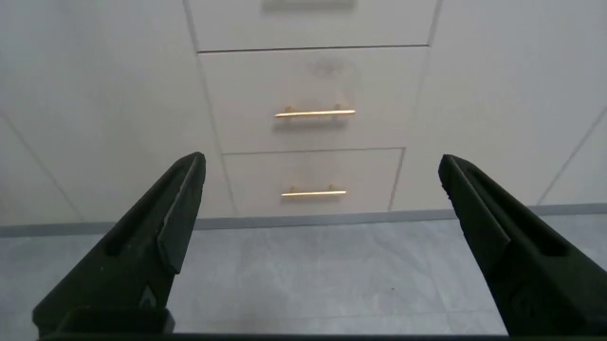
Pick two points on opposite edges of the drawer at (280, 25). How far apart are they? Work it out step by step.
True size ≈ 40.2 cm
Edge pixels: (193, 25), (431, 25)
Size in pixels = 431 − 193 = 238 px
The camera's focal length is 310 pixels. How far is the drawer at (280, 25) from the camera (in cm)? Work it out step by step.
Distance = focal length × true size / size in pixels = 310 × 40.2 / 238 = 52.4 cm
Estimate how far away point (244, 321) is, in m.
0.70
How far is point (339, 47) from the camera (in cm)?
55.0
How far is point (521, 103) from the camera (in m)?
0.65
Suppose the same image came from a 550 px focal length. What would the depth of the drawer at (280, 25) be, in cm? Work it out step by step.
Distance = focal length × true size / size in pixels = 550 × 40.2 / 238 = 92.9 cm
